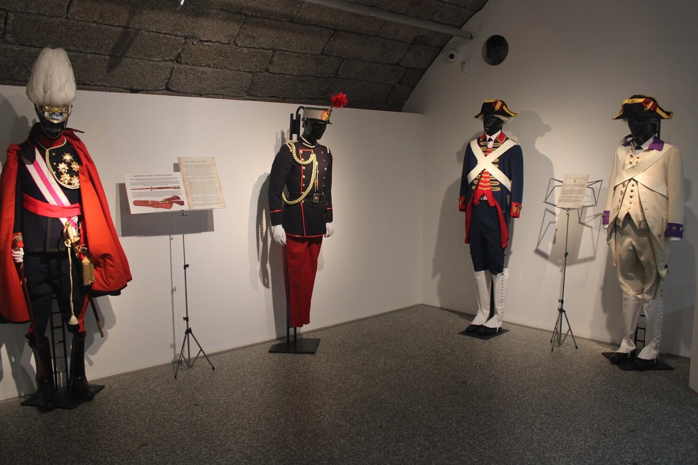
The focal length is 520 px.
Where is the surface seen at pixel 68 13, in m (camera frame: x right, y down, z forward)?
(-1.66, -1.29, 3.08)

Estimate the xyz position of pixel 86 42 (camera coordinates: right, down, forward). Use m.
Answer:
(-1.65, -1.19, 3.27)

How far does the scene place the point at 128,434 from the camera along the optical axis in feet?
8.96

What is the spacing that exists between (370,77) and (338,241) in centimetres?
159

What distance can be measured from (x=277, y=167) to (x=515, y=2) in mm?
2530

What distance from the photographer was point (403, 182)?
5082mm

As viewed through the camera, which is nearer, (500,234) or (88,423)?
(88,423)

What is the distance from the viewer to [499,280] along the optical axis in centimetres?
421

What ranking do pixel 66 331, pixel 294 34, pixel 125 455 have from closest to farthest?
pixel 125 455 → pixel 66 331 → pixel 294 34

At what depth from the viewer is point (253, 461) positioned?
8.07ft

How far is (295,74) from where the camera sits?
4.34m

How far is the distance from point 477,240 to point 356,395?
5.53ft

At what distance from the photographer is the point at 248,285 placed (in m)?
4.06

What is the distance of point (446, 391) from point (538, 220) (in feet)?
6.26

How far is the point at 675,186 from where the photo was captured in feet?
10.7

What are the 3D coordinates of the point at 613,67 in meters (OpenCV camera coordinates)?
(1.98, -1.24, 3.89)

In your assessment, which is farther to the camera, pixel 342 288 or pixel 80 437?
pixel 342 288

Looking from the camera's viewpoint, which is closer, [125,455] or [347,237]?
[125,455]

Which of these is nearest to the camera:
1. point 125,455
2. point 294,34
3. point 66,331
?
point 125,455

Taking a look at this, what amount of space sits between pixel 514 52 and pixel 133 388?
3.93 m

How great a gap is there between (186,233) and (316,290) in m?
1.25

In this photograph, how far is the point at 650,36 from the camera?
3.70m

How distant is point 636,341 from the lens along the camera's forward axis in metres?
3.72
